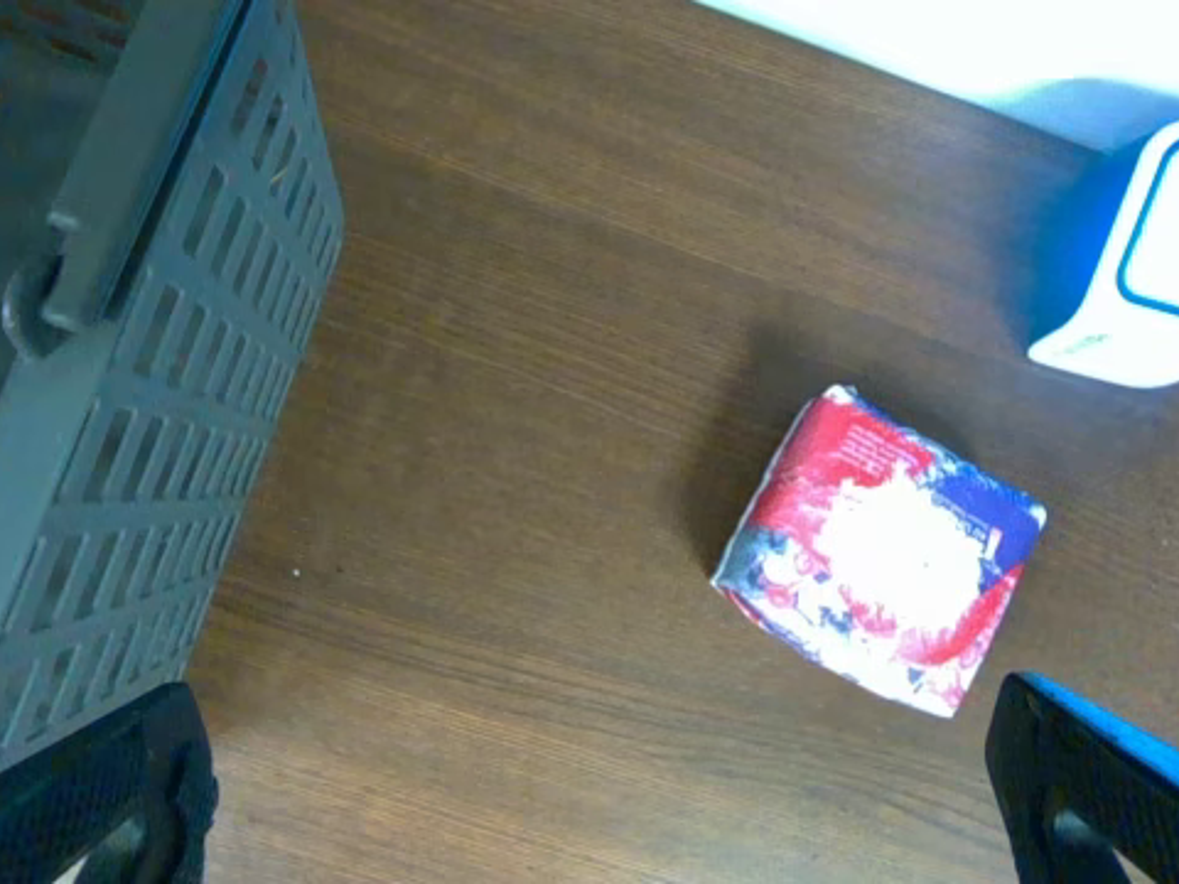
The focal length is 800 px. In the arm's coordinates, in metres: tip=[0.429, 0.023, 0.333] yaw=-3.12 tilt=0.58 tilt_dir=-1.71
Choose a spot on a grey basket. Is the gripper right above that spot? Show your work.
Grey basket: pixel (79, 192)
Where the gripper would land: (539, 576)
Error right in the picture ≈ -0.105 m
Error up in the picture ≈ 0.094 m
Picture right, in the arm's axes = (cos(yaw), sin(yaw)) = (cos(-3.12), sin(-3.12)) = (-1.000, -0.022)
Picture up, in the arm's axes = (-sin(yaw), cos(yaw)) = (0.022, -1.000)
Move = error right × picture right + error up × picture up = -0.105 × (-1.000, -0.022) + 0.094 × (0.022, -1.000) = (0.107, -0.092) m
Goal = tip + move = (0.429, 0.023) + (0.107, -0.092) = (0.536, -0.069) m
Distance to move = √(0.107² + (-0.092)²) = 0.141 m
Lined up (within 0.02 m)? 0.141 ≥ 0.02, so no
